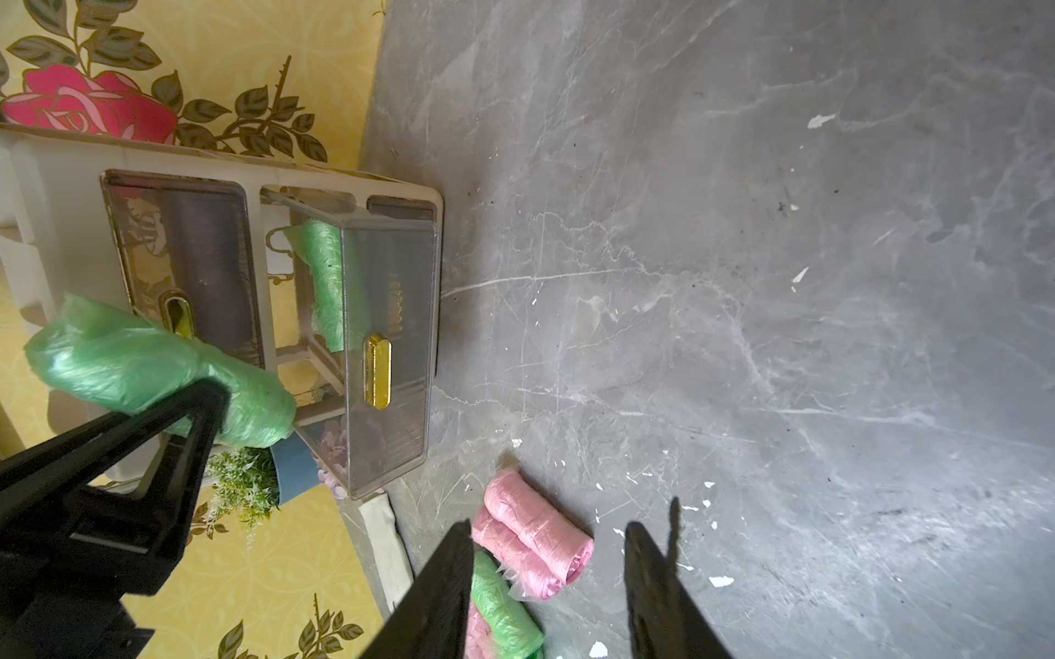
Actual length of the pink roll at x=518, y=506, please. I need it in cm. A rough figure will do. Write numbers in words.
Ten centimetres.
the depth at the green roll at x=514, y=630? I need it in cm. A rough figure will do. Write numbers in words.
Thirty-six centimetres.
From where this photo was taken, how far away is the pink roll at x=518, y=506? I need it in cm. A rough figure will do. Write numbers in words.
Thirty-three centimetres.
